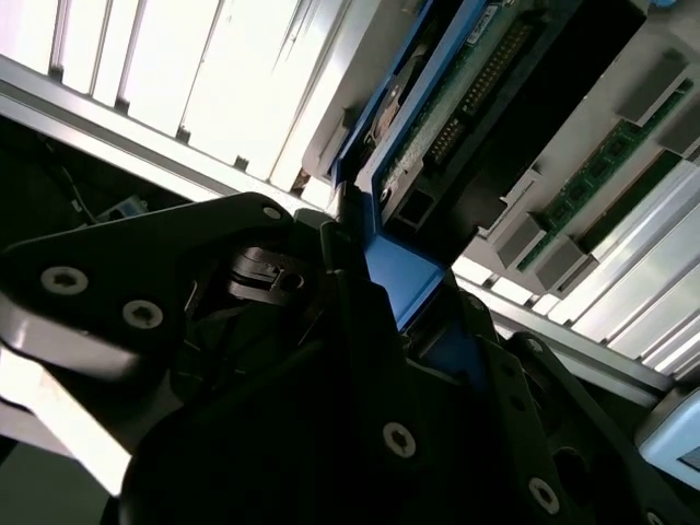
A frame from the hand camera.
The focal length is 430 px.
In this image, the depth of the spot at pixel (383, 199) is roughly 13.7 centimeters.
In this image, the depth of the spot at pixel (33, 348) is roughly 6.3 centimeters.
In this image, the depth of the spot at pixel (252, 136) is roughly 27.6 centimeters.
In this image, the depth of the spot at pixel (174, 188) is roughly 29.5 centimeters.
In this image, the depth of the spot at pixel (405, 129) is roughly 14.8 centimeters.
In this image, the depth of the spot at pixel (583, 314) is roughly 34.2 centimeters.
